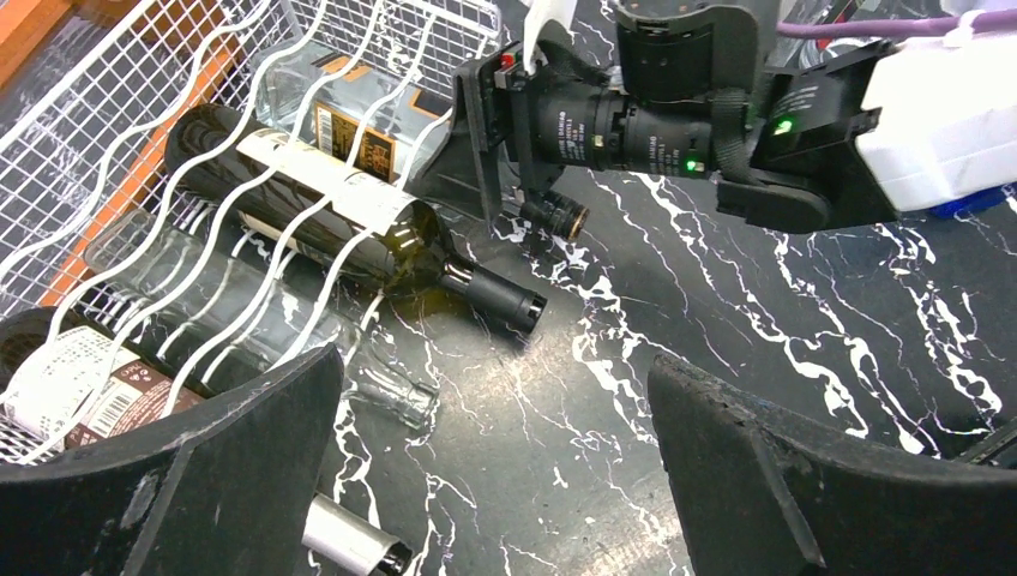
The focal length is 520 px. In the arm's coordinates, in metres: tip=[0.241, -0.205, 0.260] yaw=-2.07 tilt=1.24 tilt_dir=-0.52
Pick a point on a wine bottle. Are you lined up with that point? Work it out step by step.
Wine bottle: at (47, 371)
Going straight down, the gripper lands at: (479, 437)
Gap right in the picture ≈ -0.258 m
Gap up in the picture ≈ 0.029 m
Picture right, in the arm's axes = (cos(yaw), sin(yaw)) = (cos(-2.07), sin(-2.07)) = (-0.479, -0.878)
Picture up, in the arm's axes = (-sin(yaw), cos(yaw)) = (0.878, -0.479)
Move = gap right * picture right + gap up * picture up = -0.258 * (-0.479, -0.878) + 0.029 * (0.878, -0.479) = (0.149, 0.213) m
Target = tip + move = (0.241, -0.205) + (0.149, 0.213) = (0.390, 0.008) m
Distance to move = sqrt(0.149^2 + 0.213^2) = 0.260 m
Lined up (within 0.02 m)? 0.260 >= 0.02, so no
